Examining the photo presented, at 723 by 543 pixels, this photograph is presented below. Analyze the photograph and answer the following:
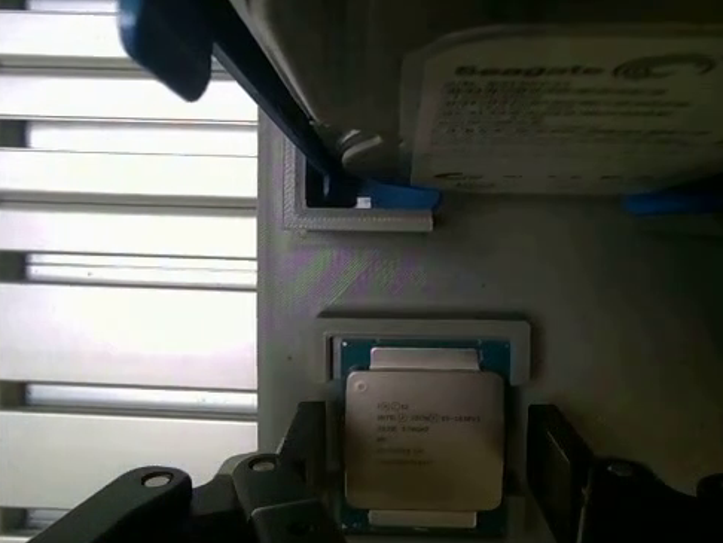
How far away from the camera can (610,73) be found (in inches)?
2.02

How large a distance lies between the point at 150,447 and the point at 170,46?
165 millimetres

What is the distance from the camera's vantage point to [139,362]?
0.180 m

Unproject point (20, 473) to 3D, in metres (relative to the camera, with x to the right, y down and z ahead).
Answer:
(-0.106, 0.063, 0.185)

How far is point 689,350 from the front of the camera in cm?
16.1

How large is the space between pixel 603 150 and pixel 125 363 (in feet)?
0.491

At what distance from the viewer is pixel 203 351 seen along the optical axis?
7.00 inches

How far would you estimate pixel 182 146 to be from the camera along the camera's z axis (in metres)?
0.174

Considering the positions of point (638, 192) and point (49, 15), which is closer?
point (638, 192)

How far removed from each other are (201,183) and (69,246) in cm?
4.5

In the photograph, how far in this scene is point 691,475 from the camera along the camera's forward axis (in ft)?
0.538

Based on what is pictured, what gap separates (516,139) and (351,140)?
2.6cm

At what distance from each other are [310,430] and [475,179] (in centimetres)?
6.7

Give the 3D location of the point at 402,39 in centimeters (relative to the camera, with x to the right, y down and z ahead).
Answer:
(0.3, -1.8, 4.6)

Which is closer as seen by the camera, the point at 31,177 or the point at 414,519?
the point at 414,519

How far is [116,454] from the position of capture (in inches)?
7.17

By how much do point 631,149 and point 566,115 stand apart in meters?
0.027

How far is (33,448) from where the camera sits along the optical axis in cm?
18.4

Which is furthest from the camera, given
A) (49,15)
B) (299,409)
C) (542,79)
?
(49,15)

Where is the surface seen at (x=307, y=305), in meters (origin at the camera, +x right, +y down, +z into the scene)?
(-0.015, 0.010, 0.167)

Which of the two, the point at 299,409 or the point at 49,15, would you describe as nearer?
the point at 299,409

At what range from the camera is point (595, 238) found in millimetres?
161

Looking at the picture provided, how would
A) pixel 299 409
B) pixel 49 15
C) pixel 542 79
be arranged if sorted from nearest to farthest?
pixel 542 79
pixel 299 409
pixel 49 15
